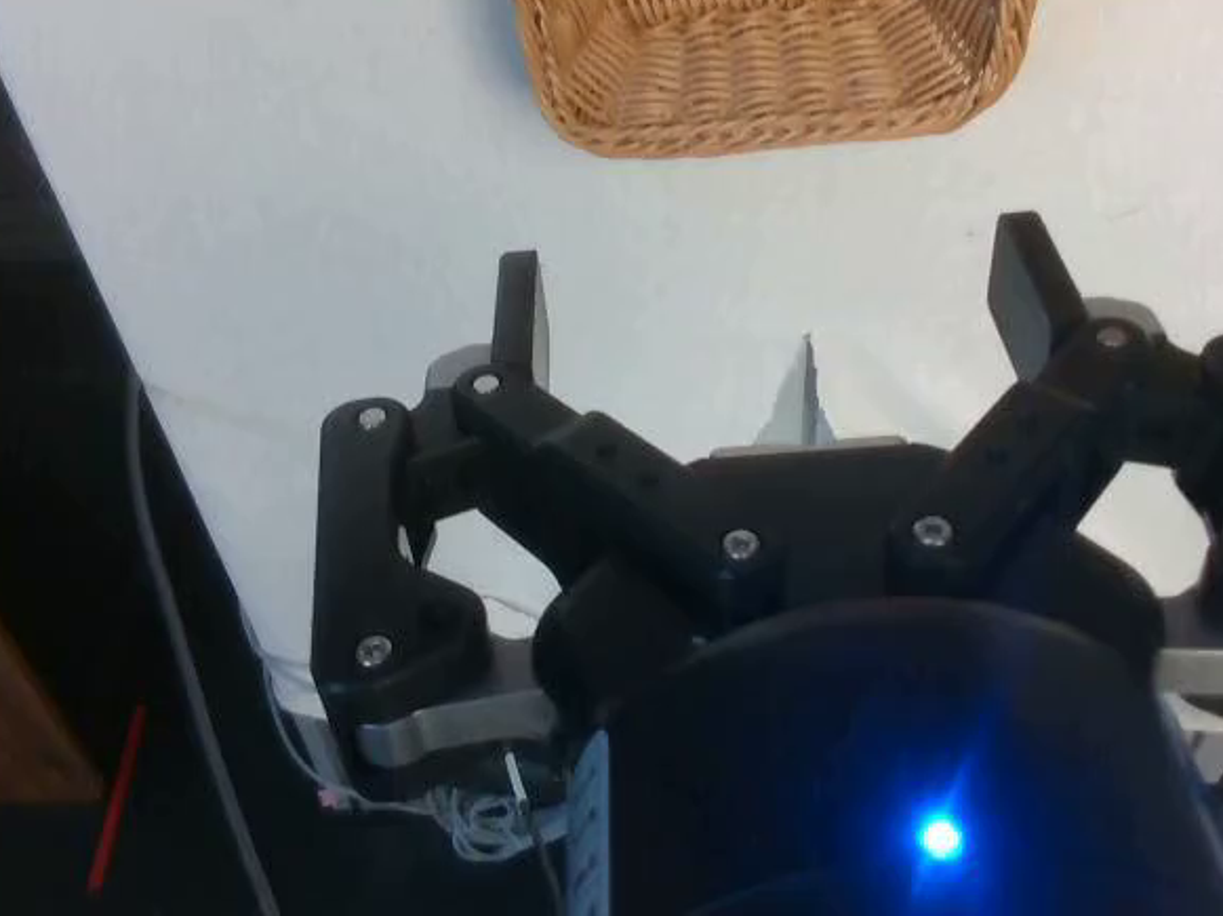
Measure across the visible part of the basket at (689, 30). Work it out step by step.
True span ≈ 20.0 cm
Edges: (520, 31), (1028, 31)
Span in the image = 1028 - 520 = 508 px
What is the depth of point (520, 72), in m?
0.590
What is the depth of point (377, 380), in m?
0.731
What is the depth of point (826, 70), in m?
0.547
